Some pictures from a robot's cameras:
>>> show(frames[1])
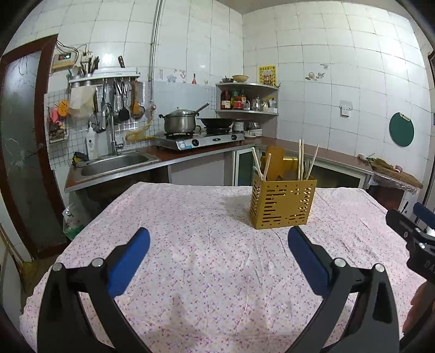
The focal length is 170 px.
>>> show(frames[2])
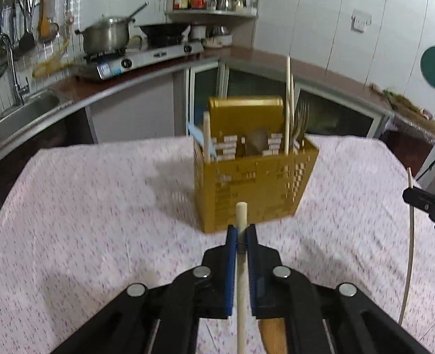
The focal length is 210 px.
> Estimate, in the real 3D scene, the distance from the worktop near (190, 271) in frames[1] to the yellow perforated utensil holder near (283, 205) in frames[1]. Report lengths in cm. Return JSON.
{"value_cm": 25.6}
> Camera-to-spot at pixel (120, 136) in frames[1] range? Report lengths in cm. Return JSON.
{"value_cm": 113.4}
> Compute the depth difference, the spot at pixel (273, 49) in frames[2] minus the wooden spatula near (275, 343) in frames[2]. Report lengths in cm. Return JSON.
{"value_cm": 132.3}
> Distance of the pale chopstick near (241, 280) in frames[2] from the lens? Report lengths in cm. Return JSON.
{"value_cm": 11.5}
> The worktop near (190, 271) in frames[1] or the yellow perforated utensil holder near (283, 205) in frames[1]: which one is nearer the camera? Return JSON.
{"value": "worktop"}
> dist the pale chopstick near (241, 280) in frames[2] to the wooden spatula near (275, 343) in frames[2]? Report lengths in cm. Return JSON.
{"value_cm": 15.4}
